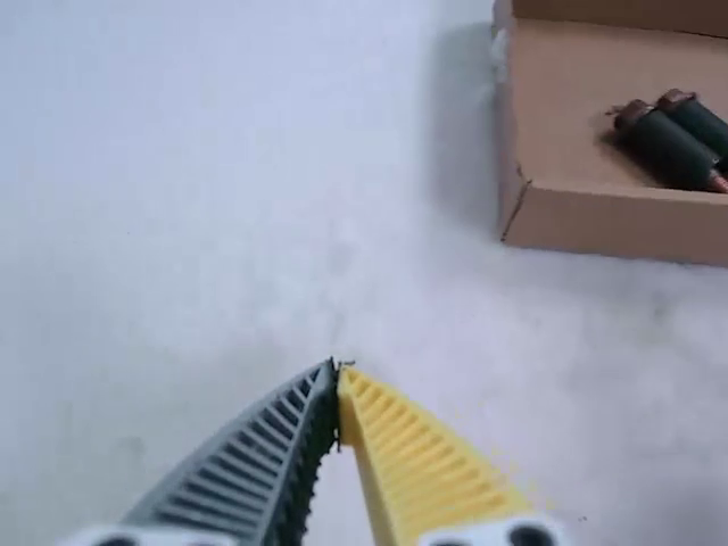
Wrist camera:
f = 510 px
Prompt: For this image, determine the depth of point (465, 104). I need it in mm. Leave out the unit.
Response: 245

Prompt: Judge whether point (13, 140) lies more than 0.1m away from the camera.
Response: yep

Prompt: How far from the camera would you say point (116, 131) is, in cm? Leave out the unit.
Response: 23

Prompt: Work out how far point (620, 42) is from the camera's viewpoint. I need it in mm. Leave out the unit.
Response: 266

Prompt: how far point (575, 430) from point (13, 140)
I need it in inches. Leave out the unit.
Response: 10

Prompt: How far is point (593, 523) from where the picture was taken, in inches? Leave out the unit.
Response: 6

